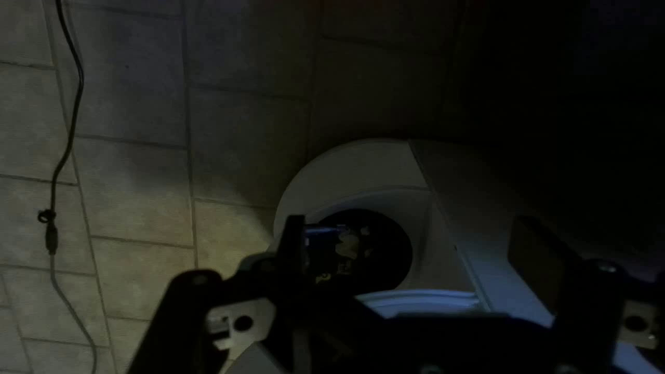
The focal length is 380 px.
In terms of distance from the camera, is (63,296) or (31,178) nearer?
(31,178)

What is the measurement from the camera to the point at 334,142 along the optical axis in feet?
3.16

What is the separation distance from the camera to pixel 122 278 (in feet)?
3.84

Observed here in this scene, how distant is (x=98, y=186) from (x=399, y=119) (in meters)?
0.82

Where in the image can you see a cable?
[69,140]

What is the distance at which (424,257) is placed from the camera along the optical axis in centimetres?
63.2

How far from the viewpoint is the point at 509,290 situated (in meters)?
0.41

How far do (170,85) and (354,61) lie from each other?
443mm

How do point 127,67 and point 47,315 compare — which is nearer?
point 127,67

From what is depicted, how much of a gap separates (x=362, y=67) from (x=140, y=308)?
1014mm

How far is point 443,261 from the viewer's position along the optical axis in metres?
0.54

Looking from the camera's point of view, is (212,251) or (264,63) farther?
(212,251)

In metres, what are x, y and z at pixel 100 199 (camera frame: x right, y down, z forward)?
(-0.646, 0.030, 1.052)

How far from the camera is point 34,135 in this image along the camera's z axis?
3.192ft

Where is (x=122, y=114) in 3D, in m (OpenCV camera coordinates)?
(-0.526, -0.183, 0.945)

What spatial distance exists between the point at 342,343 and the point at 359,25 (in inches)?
33.88

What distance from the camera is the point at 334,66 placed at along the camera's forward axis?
88.3 cm

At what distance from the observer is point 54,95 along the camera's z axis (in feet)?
3.04
